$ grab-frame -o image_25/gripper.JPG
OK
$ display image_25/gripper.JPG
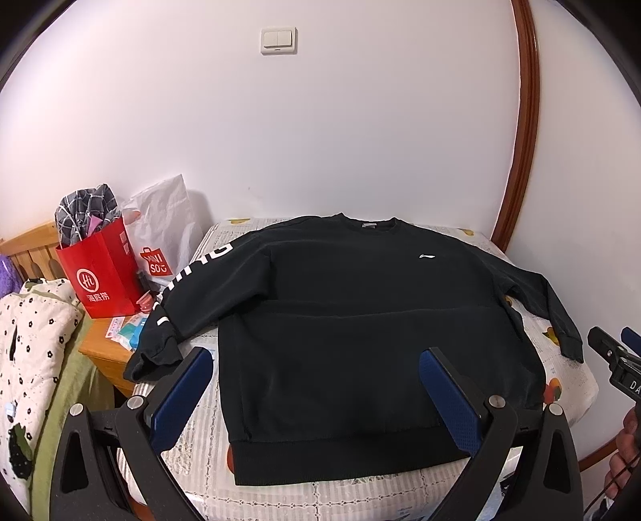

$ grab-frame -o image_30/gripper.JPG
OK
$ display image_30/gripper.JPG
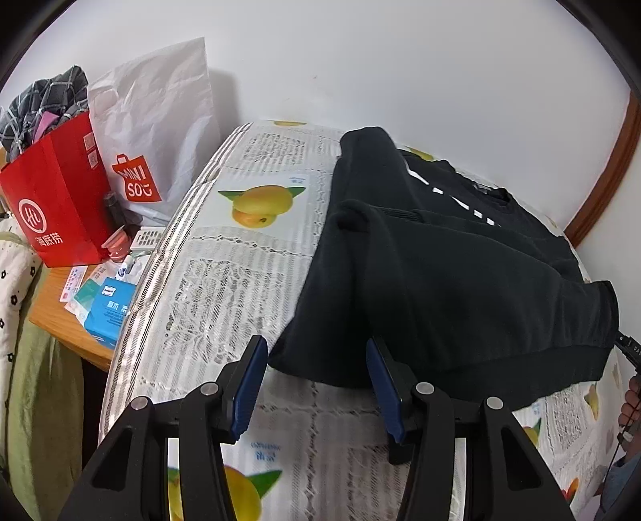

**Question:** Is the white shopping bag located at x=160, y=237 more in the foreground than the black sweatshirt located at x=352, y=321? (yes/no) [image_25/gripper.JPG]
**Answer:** No.

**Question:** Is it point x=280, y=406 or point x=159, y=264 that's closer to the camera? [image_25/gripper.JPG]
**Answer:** point x=280, y=406

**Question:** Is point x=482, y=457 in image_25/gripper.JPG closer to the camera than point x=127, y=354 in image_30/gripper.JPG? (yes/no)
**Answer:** Yes.

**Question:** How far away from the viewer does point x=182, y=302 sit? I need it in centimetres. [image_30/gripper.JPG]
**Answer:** 15.8

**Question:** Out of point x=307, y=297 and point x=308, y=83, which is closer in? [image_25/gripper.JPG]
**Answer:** point x=307, y=297

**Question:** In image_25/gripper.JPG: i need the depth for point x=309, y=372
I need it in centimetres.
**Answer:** 31.0

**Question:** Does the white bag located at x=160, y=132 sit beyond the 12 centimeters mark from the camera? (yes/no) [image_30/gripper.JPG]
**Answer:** Yes.

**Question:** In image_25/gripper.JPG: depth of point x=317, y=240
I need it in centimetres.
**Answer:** 57.4

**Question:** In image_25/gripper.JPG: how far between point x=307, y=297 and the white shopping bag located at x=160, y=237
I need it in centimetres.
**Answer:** 45.0

